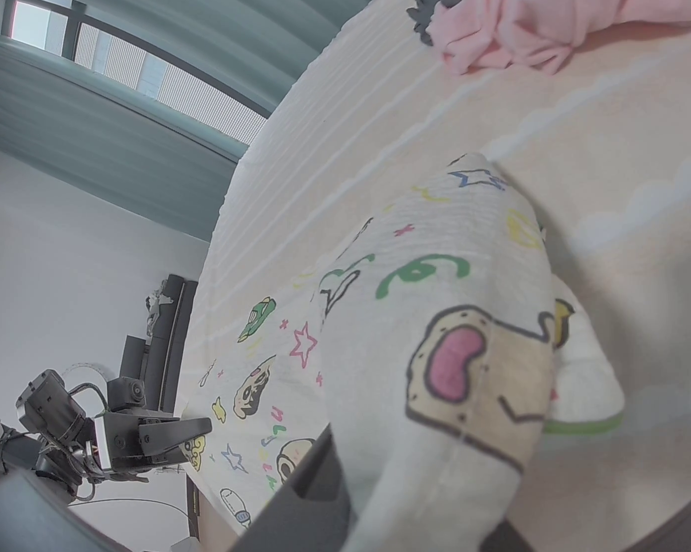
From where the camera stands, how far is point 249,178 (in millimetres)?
795

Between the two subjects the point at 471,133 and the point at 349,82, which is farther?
the point at 349,82

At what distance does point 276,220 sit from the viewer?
1.319 ft

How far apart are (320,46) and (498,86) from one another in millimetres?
1415

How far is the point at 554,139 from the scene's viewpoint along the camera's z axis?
0.10 meters

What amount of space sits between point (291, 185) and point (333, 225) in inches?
7.82

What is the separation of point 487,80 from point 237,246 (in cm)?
56.3

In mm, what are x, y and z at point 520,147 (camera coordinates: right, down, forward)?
(100, -75, 119)

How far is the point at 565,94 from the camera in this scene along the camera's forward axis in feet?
0.32

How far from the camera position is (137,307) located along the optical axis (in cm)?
213.2

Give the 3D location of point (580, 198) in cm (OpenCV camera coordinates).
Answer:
(10.9, -3.6, 8.9)

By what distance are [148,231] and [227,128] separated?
131.6 cm

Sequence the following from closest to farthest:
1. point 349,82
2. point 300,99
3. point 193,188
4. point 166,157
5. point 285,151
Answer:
point 349,82
point 285,151
point 300,99
point 166,157
point 193,188

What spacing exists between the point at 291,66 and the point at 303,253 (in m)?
1.44

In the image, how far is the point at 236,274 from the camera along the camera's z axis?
49.9cm

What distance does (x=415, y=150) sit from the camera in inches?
7.43

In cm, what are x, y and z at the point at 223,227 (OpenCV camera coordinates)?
(-43.7, -17.0, 87.5)

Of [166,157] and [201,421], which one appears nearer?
[201,421]

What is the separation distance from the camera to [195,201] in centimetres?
201.7

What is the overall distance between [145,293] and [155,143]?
57.27 inches

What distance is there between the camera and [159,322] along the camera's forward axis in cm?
196.8

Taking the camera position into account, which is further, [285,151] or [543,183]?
[285,151]

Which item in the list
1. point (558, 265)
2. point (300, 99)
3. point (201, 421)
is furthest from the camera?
point (300, 99)
